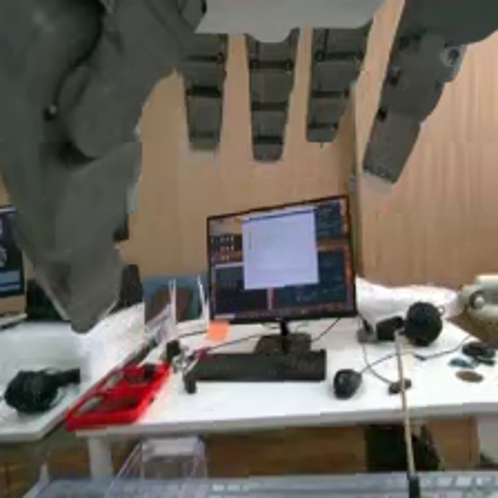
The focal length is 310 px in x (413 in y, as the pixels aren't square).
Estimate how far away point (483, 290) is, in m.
2.171
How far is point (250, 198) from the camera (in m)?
2.691
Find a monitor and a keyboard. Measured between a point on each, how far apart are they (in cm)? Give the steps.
Monitor: pixel (292, 261), depth ≈ 108.6 cm
Keyboard: pixel (310, 365), depth ≈ 90.5 cm
Offset in the image plane ≈ 23.0 cm
Depth offset = 108.6 - 90.5 = 18.1 cm
Distance = √(offset in the image plane² + depth offset²) = √(23.0² + 18.1²) = 29.3 cm
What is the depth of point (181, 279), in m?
2.652
